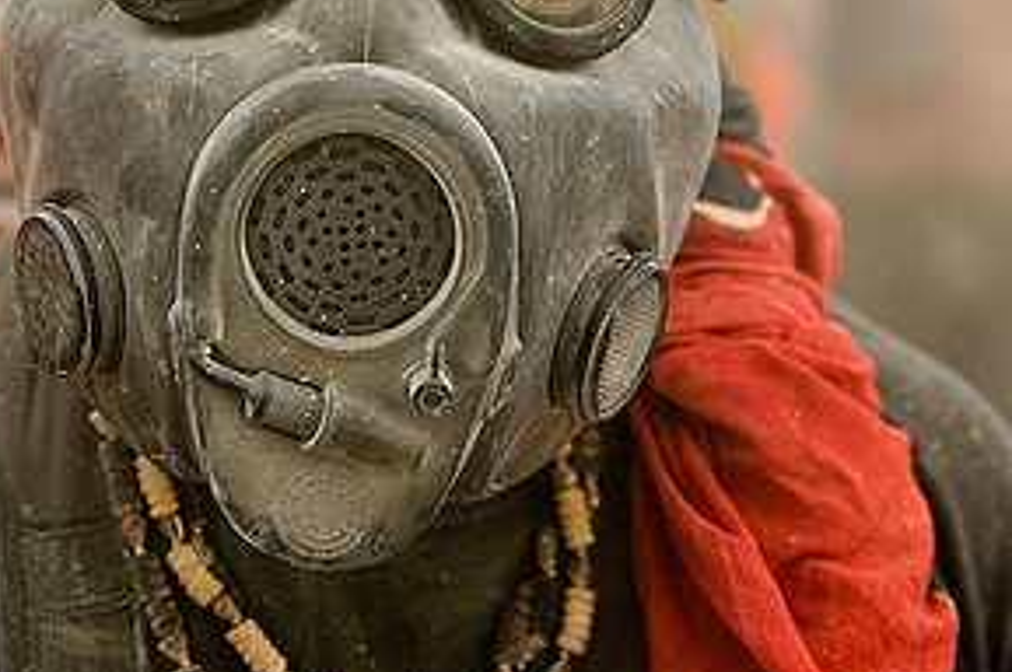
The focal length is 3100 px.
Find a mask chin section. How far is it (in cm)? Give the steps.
Location: (344, 309)
Opposite edges: (320, 565), (365, 68)
Span in pixels = sqrt((365 - 320)**2 + (565 - 68)**2) = 499 px
Physical span ~ 11.4 cm
Distance = focal length * physical span / span in pixels = 3100 * 11.4 / 499 = 70.8 cm
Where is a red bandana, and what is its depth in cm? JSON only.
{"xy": [779, 537], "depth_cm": 78.3}
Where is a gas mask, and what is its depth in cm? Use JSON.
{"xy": [369, 19], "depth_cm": 71.7}
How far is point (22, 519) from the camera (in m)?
0.78
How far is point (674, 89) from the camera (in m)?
0.76
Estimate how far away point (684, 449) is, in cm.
79.9
